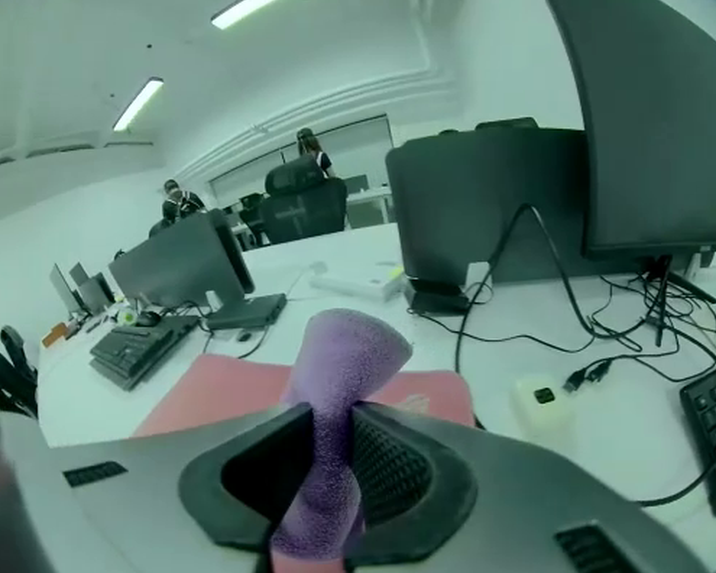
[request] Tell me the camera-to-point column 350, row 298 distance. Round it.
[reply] Depth: 0.44 m.
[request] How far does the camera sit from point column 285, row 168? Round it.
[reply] Roughly 1.02 m.
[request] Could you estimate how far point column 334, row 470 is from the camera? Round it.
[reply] Close to 0.09 m.
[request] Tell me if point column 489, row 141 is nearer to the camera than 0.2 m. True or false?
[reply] False.
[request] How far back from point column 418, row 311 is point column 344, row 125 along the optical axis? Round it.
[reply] Point column 344, row 125 sits 2.52 m further back.
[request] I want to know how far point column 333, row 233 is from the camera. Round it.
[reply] Somewhere near 1.03 m.
